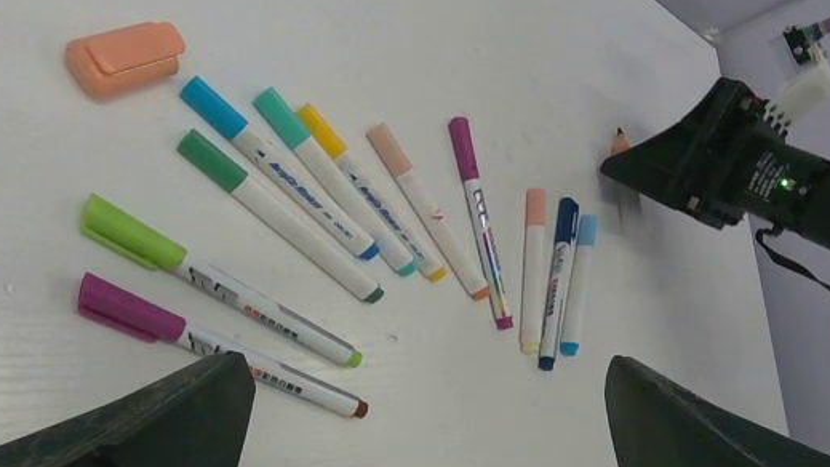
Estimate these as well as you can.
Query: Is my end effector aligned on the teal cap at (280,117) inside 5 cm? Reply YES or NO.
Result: NO
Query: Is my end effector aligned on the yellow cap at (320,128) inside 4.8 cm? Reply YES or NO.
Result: NO
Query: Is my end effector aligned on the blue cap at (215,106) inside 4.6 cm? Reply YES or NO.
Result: NO
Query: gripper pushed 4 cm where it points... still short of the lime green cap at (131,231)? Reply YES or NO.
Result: YES
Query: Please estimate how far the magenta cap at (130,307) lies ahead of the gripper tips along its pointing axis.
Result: Around 6.6 cm
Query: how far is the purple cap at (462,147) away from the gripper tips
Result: Around 28.1 cm
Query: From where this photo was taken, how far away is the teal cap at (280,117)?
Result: Around 31.1 cm
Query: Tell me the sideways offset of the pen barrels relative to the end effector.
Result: Left 6.8 cm
